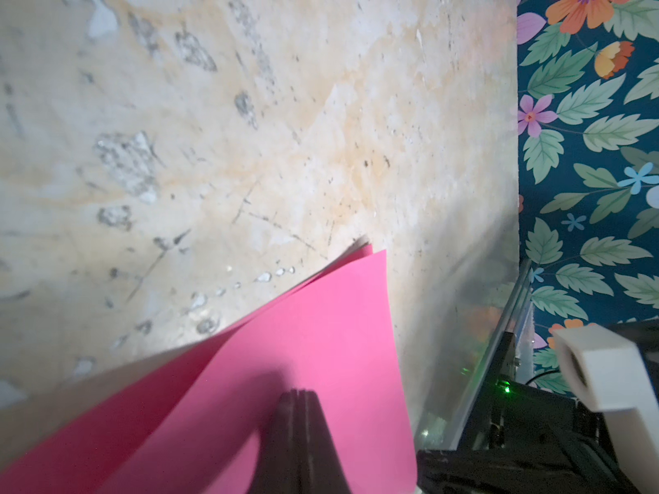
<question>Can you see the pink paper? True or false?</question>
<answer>true</answer>
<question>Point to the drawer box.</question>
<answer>The camera can't see the drawer box from here.</answer>
